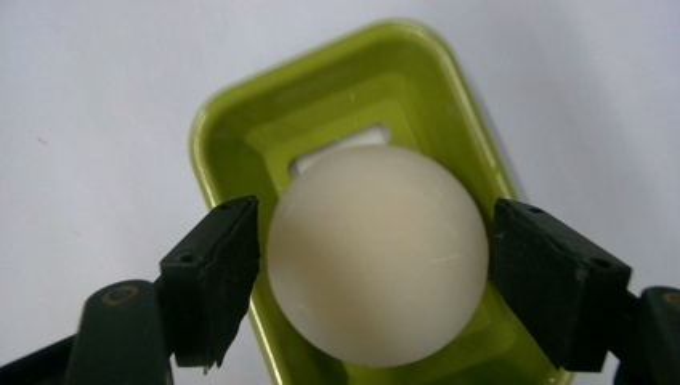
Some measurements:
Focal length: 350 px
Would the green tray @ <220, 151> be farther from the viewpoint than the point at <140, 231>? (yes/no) no
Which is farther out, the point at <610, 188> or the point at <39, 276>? The point at <39, 276> is deeper.
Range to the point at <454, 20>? The point at <454, 20> sits about 14.1 centimetres away.
